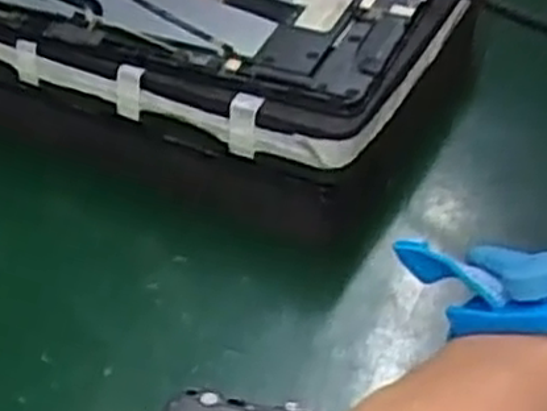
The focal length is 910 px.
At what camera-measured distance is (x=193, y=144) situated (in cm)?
34.5

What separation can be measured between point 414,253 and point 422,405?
5.8 cm

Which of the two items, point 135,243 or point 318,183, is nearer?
point 318,183

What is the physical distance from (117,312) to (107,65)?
0.312 feet

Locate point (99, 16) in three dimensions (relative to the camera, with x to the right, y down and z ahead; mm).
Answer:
(-68, -74, 356)

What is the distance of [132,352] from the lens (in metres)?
0.308

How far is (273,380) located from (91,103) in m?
0.134

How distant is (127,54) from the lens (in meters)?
0.343

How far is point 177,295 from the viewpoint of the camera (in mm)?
326

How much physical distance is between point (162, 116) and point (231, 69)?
0.031 meters

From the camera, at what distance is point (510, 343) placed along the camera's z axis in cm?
23.1

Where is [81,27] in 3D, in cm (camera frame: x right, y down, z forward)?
(-7.5, -6.9, 35.3)

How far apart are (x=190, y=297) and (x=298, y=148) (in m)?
0.065

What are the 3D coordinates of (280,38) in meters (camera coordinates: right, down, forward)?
(0.002, -0.060, 0.341)

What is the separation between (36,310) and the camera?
0.320 metres

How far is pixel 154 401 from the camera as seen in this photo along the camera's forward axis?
29.3 centimetres

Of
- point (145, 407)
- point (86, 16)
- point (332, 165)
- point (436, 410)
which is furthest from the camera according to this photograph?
point (86, 16)

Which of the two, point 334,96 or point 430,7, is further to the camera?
point 430,7

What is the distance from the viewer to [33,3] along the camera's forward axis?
36.7 centimetres

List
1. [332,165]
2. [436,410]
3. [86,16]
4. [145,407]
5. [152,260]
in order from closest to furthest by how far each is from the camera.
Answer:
[436,410], [145,407], [332,165], [86,16], [152,260]

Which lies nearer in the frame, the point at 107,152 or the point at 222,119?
the point at 222,119

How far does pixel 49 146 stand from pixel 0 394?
5.12 inches

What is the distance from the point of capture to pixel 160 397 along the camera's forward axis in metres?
0.295
